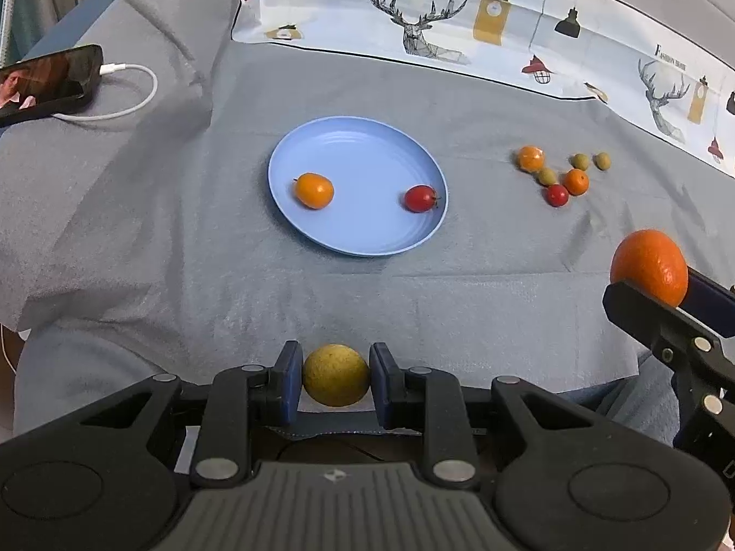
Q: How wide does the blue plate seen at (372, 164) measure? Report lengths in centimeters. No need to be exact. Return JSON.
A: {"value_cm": 19}
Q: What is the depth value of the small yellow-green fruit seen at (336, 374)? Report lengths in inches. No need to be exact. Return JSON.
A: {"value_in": 5}
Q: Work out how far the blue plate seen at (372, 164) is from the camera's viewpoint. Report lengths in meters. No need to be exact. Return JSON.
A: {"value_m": 0.44}
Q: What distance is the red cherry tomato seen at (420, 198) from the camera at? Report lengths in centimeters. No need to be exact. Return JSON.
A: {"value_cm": 41}
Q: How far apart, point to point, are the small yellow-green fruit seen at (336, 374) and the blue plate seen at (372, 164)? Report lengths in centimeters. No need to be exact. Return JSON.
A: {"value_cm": 35}
